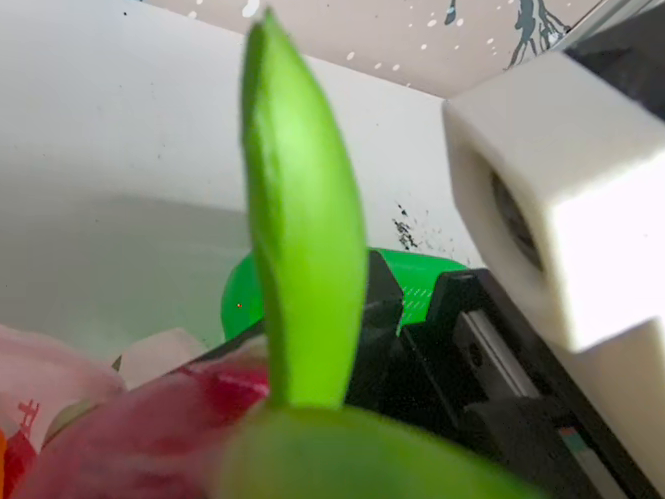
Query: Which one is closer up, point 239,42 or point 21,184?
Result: Point 21,184 is nearer the lens.
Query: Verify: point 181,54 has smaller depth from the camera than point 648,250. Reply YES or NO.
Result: NO
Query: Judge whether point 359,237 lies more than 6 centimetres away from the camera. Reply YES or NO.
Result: YES
